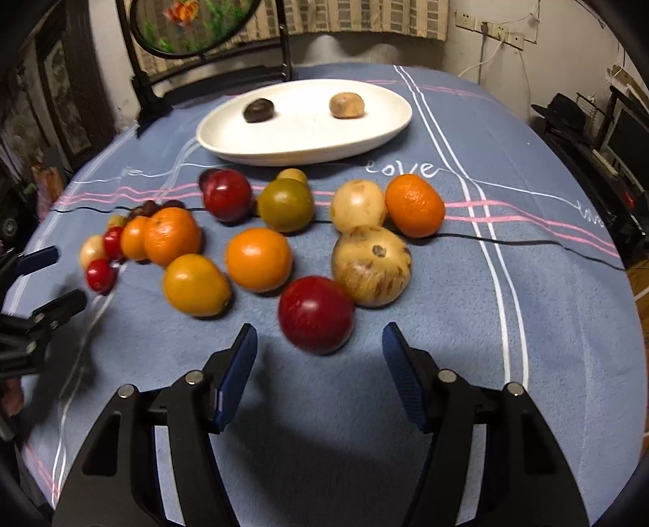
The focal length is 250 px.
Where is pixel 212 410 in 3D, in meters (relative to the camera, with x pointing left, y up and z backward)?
(0.034, -0.045, -0.062)

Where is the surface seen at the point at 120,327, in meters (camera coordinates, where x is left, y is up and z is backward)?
(0.154, -0.048, -0.141)

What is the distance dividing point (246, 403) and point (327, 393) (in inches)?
1.67

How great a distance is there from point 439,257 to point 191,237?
169 millimetres

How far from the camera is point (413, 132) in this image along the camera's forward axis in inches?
9.55

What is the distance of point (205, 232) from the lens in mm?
186

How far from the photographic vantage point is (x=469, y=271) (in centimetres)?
14.0

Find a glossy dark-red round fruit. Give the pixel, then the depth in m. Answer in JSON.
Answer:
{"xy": [315, 314], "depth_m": 0.106}

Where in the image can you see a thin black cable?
[527, 242]

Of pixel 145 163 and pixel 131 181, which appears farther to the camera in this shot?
pixel 145 163

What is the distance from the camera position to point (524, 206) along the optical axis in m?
0.16

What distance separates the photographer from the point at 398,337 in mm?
99

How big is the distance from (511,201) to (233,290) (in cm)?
23.4

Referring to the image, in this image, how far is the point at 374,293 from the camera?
0.12 metres

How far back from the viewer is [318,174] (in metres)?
0.21

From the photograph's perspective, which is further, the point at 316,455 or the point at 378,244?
the point at 378,244

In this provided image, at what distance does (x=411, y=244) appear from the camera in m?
0.16

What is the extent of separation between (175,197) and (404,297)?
0.23 m

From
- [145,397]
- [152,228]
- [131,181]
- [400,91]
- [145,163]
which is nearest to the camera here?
[145,397]
